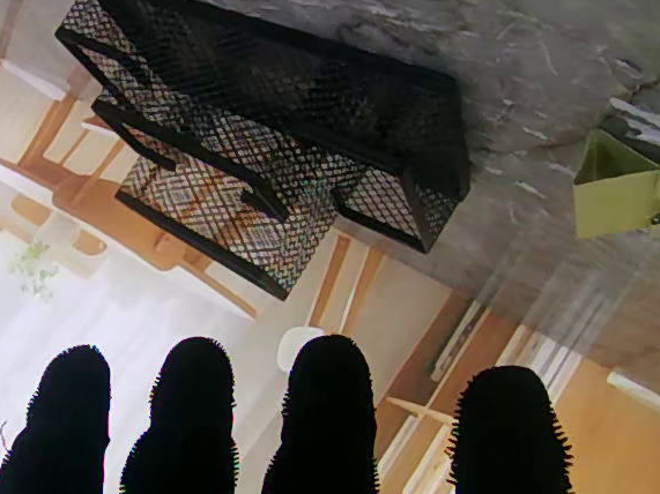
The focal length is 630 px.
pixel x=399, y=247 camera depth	55 centimeters
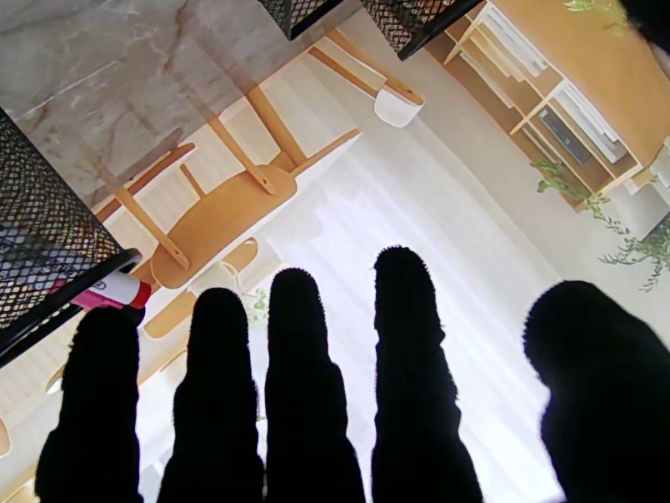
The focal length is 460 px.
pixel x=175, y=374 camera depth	45 centimeters
